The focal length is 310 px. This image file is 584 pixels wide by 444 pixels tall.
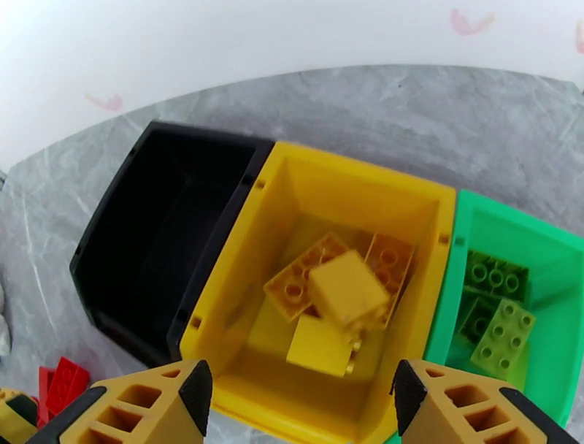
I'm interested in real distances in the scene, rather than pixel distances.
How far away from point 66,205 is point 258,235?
1.010ft

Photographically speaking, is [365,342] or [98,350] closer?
[365,342]

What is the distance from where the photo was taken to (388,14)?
0.873 ft

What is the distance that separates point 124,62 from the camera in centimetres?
29.1

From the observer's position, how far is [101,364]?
0.734 feet

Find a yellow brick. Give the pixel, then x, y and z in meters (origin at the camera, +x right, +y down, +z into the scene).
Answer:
[349, 291], at (0.028, 0.038, 0.170)

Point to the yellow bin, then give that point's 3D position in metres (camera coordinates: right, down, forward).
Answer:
(365, 171), at (0.039, -0.031, 0.181)

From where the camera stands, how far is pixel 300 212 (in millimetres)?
252

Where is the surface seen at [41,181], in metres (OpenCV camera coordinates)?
(-0.413, -0.068, 0.347)

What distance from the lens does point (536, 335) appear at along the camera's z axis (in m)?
0.17

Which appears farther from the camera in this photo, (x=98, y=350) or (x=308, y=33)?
(x=308, y=33)

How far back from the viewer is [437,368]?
7.9 cm

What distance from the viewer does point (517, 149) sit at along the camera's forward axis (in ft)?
0.85

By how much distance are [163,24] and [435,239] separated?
1.104ft

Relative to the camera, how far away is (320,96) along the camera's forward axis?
0.32m

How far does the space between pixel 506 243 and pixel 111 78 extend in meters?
0.46

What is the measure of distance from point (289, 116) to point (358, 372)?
250mm

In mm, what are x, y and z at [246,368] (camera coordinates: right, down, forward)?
(-40, 107, 209)

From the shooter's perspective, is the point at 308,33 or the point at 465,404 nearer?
the point at 465,404
